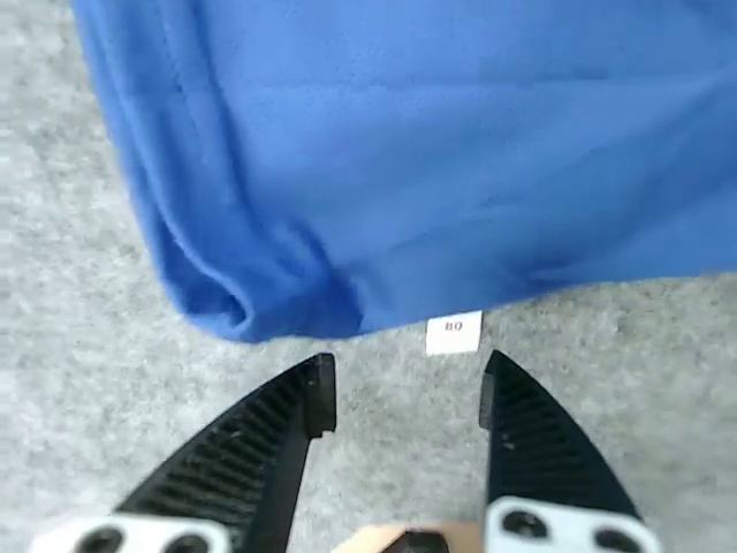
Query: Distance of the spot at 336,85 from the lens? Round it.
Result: 12cm.
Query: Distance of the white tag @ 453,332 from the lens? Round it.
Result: 15cm.
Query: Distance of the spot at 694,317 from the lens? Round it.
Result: 15cm.
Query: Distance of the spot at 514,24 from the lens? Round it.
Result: 11cm.
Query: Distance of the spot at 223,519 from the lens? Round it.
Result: 8cm.
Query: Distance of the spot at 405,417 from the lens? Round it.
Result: 16cm.
